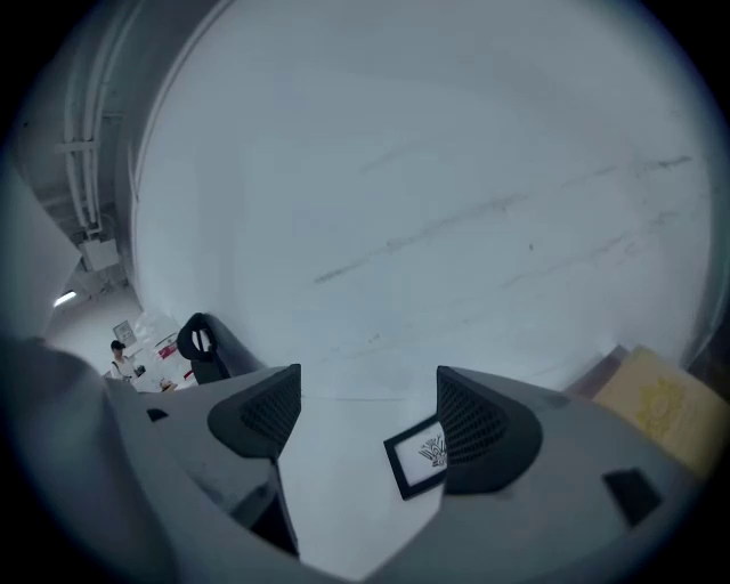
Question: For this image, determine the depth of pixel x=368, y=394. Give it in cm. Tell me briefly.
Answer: Approximately 36.9 cm.

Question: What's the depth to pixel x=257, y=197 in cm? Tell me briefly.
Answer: About 27.6 cm.

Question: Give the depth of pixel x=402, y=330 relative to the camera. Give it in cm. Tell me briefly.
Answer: Its depth is about 28.0 cm.

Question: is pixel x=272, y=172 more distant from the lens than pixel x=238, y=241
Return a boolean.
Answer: false

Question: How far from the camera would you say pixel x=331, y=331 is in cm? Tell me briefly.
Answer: Maybe 33.5 cm.

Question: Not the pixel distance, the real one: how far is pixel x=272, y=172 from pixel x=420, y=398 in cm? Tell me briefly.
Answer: Just about 52.8 cm.

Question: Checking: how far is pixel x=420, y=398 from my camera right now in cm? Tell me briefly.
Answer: I'd say 32.1 cm.

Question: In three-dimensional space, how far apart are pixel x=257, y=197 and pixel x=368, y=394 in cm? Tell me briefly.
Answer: Looks like 48.5 cm.

